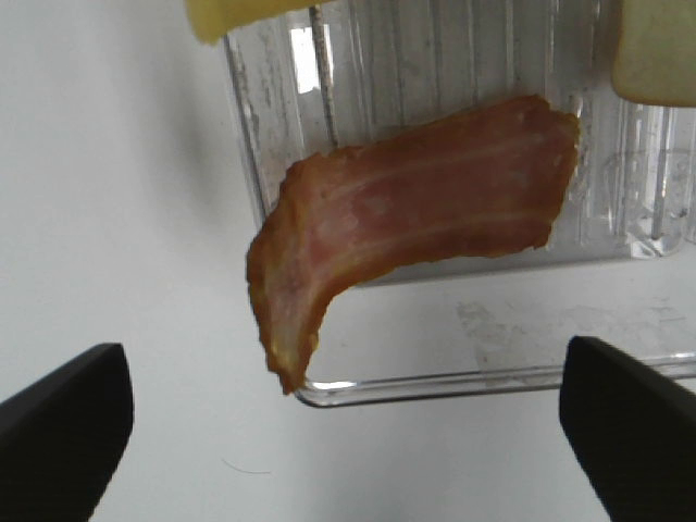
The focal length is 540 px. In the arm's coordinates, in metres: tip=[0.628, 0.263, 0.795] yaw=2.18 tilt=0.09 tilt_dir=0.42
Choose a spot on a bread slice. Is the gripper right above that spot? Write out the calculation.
Bread slice: pixel (654, 73)
Spot straight below the gripper: (346, 273)
Offset right in the picture ≈ 0.075 m
Offset up in the picture ≈ 0.060 m
Picture right, in the arm's axes = (cos(yaw), sin(yaw)) = (cos(2.18), sin(2.18)) = (-0.572, 0.820)
Picture up, in the arm's axes = (-sin(yaw), cos(yaw)) = (-0.820, -0.572)
Move = offset right * picture right + offset up * picture up = 0.075 * (-0.572, 0.820) + 0.060 * (-0.820, -0.572) = (-0.092, 0.027) m
Goal = tip + move = (0.628, 0.263) + (-0.092, 0.027) = (0.536, 0.290) m
Distance to move = sqrt((-0.092)^2 + 0.027^2) = 0.096 m
Lined up (within 0.02 m)? 0.096 >= 0.02, so no
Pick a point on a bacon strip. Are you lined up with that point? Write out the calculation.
Bacon strip: pixel (470, 184)
Spot straight below the gripper: (346, 273)
Offset right in the picture ≈ 0.036 m
Offset up in the picture ≈ 0.026 m
Picture right, in the arm's axes = (cos(yaw), sin(yaw)) = (cos(2.18), sin(2.18)) = (-0.572, 0.820)
Picture up, in the arm's axes = (-sin(yaw), cos(yaw)) = (-0.820, -0.572)
Move = offset right * picture right + offset up * picture up = 0.036 * (-0.572, 0.820) + 0.026 * (-0.820, -0.572) = (-0.042, 0.015) m
Goal = tip + move = (0.628, 0.263) + (-0.042, 0.015) = (0.586, 0.278) m
Distance to move = sqrt((-0.042)^2 + 0.015^2) = 0.045 m
Lined up (within 0.02 m)? 0.045 >= 0.02, so no
